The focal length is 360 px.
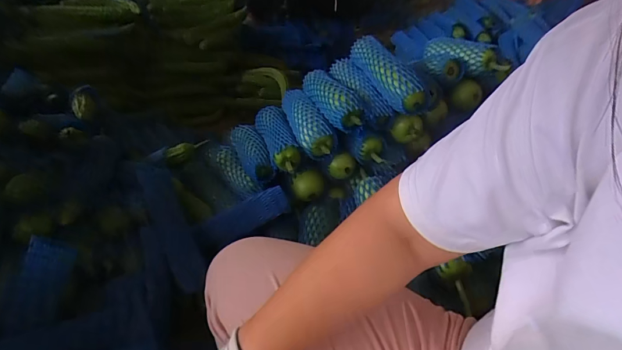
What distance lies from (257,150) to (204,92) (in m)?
0.648

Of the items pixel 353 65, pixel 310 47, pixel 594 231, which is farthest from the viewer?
pixel 310 47

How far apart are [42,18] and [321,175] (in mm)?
986

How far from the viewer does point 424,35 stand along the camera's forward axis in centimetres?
116.0

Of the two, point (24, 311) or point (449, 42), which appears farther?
point (449, 42)

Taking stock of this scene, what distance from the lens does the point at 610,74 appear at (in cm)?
18.1

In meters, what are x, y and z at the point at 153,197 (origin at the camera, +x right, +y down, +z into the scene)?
(-0.285, 0.041, 0.655)

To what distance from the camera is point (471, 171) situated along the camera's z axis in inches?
9.96

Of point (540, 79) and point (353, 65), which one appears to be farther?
point (353, 65)

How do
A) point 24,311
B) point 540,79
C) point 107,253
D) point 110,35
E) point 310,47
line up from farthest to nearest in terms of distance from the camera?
1. point 310,47
2. point 110,35
3. point 107,253
4. point 24,311
5. point 540,79

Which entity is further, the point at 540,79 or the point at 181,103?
the point at 181,103

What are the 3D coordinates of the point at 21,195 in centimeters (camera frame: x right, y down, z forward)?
(-41.6, 2.9, 51.8)

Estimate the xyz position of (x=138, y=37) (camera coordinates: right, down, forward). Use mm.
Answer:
(-511, -406, 1067)

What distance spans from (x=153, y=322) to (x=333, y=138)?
0.420 meters

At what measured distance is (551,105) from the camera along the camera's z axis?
0.669 ft

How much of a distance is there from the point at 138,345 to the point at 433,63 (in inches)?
28.40

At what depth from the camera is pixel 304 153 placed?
2.210 ft

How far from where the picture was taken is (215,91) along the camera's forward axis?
128.8 centimetres

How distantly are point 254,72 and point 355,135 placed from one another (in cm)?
72.9

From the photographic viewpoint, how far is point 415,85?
24.16 inches

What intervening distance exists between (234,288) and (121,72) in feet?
2.896

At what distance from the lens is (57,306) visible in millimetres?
495

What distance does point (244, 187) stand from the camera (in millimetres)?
737
